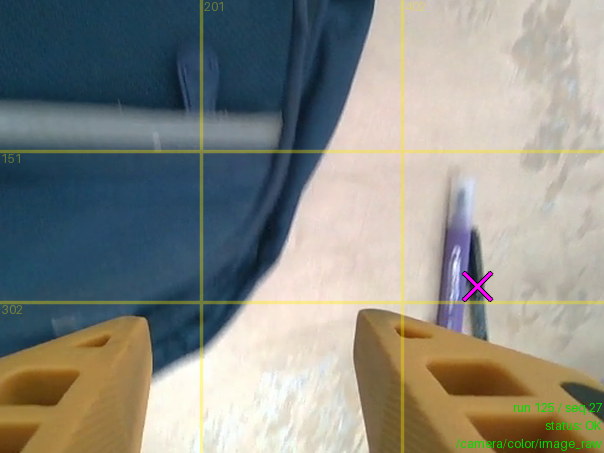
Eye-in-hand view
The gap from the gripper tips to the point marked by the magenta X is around 0.312 meters.
